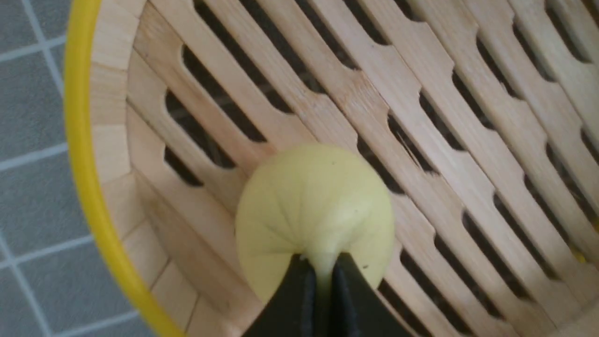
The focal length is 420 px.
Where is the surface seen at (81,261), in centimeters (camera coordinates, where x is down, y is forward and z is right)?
(4.0, 19.1, -9.9)

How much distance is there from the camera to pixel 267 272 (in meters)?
0.119

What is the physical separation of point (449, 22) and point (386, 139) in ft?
0.153

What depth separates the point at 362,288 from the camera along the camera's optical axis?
0.311ft

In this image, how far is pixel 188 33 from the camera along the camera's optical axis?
15.0cm

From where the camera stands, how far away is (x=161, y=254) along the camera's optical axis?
0.505 feet

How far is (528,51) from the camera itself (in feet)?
0.523

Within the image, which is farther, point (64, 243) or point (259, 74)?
point (64, 243)

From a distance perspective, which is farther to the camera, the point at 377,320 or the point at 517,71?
the point at 517,71

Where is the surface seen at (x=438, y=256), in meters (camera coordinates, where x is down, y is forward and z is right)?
(0.033, 0.167, 0.054)

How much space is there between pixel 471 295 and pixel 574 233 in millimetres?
48

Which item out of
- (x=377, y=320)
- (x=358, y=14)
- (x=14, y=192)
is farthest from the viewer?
(x=14, y=192)

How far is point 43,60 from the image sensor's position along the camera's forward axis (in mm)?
176

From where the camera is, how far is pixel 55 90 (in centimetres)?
17.8

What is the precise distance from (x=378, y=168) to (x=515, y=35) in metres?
0.071

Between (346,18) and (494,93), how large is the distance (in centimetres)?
6.2

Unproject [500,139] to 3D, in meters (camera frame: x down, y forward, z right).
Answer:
(-0.013, 0.161, 0.075)

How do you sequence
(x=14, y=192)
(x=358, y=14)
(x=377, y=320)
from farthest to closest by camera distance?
(x=14, y=192) → (x=358, y=14) → (x=377, y=320)

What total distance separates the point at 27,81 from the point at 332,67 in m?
0.128

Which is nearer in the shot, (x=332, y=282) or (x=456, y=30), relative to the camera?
(x=332, y=282)

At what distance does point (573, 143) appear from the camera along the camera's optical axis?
16.4cm

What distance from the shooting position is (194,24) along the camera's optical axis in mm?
149

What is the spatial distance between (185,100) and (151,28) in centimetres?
2.7
